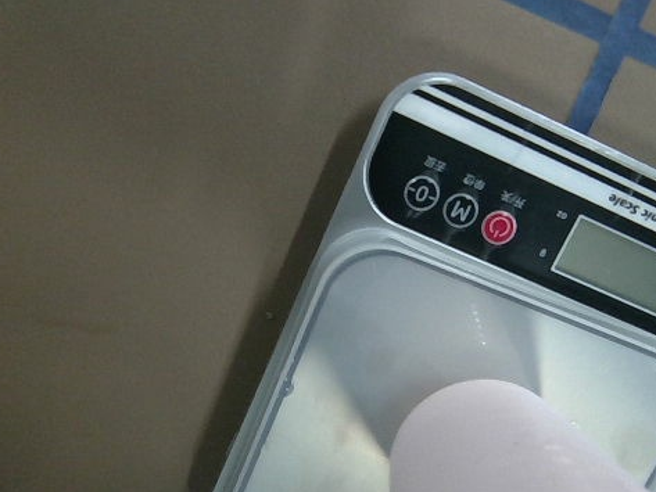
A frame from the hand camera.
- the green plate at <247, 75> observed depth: not visible
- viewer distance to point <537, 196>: 21.4 cm
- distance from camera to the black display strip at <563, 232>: 21.7 cm
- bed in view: no
